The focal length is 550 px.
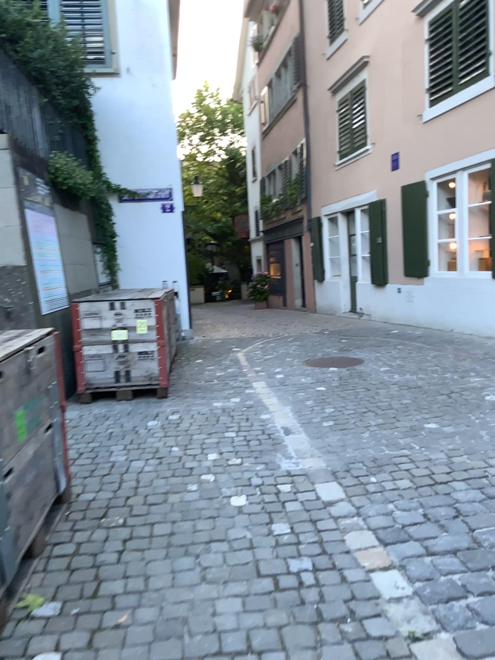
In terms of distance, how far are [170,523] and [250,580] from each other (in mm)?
630

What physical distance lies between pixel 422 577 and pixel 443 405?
2.35 m

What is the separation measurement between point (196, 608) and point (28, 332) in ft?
4.71

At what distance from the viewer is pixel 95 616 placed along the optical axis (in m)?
2.02

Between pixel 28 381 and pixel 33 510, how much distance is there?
1.92 ft

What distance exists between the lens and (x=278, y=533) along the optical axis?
253 centimetres

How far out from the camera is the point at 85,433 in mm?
4125

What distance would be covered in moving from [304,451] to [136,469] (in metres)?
1.08

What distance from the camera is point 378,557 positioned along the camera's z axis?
2.30m

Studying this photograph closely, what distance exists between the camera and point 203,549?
95.9 inches

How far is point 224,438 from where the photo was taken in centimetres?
389

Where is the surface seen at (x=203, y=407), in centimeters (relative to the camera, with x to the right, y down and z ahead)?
(-37, 73, 471)

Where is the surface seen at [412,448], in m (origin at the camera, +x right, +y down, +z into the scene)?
(1.05, 0.80, 3.46)

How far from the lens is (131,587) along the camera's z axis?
2.18m

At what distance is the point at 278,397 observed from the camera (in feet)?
16.3

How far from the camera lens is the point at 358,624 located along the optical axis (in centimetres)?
191

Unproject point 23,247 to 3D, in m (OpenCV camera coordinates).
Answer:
(-1.89, -0.64, 4.62)

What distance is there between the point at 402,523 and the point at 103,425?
101 inches
